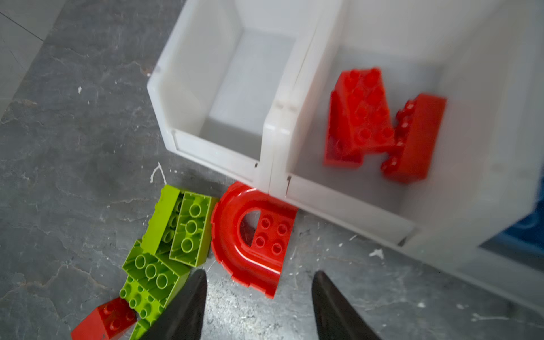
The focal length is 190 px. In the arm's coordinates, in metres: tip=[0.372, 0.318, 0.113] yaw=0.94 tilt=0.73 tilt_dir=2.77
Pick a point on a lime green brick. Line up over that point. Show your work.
Lime green brick: at (157, 275)
Spot straight below the gripper: (279, 250)
Error right in the image ~ -0.125 m
Error up in the image ~ -0.026 m
Image right, in the arm's axes = (cos(yaw), sin(yaw)) = (cos(0.94), sin(0.94)) = (0.590, 0.808)
Image up, in the arm's axes = (-sin(yaw), cos(yaw)) = (-0.808, 0.590)
Move = error right * image right + error up * image up = -0.125 * (0.590, 0.808) + (-0.026) * (-0.808, 0.590) = (-0.053, -0.116) m
Target = tip + move = (0.372, 0.318) + (-0.053, -0.116) = (0.319, 0.202) m
Length of the move = sqrt((-0.053)**2 + (-0.116)**2) = 0.128 m
Lined up to begin with (within 0.02 m)? 0.128 >= 0.02, so no
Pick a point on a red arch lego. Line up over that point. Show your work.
Red arch lego: at (254, 263)
Spot straight below the gripper: (279, 250)
Error right in the image ~ -0.026 m
Error up in the image ~ -0.012 m
Image right, in the arm's axes = (cos(yaw), sin(yaw)) = (cos(0.94), sin(0.94)) = (0.590, 0.808)
Image up, in the arm's axes = (-sin(yaw), cos(yaw)) = (-0.808, 0.590)
Move = error right * image right + error up * image up = -0.026 * (0.590, 0.808) + (-0.012) * (-0.808, 0.590) = (-0.006, -0.028) m
Target = tip + move = (0.372, 0.318) + (-0.006, -0.028) = (0.366, 0.290) m
Length of the move = sqrt((-0.006)**2 + (-0.028)**2) = 0.029 m
Lined up to begin with (within 0.02 m)? 0.029 >= 0.02, so no
